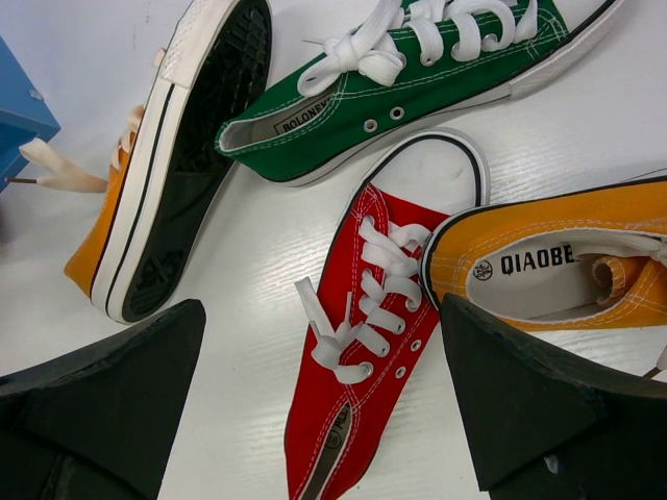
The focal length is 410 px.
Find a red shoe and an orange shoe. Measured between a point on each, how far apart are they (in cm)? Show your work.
Red shoe: at (373, 320), depth ≈ 22.5 cm
Orange shoe: at (575, 260), depth ≈ 22.1 cm
Gap across the image ≈ 11.4 cm
Depth gap = 22.5 − 22.1 = 0.4 cm
Total distance = √(gap across the image² + depth gap²) = √(11.4² + 0.4²) = 11.4 cm
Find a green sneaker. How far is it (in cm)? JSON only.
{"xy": [439, 56], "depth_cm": 21.4}
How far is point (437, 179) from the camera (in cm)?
23.7
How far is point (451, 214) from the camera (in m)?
0.237
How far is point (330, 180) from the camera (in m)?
0.298
